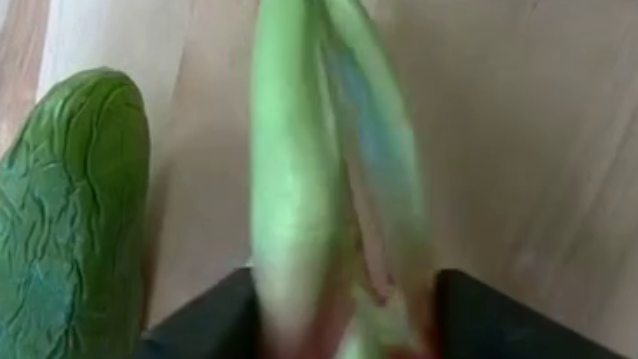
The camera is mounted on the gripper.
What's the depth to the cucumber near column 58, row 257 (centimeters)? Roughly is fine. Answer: 12 cm.
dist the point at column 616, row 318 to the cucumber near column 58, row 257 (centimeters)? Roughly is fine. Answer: 12 cm.
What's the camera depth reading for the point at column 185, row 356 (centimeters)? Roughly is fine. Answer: 7 cm.
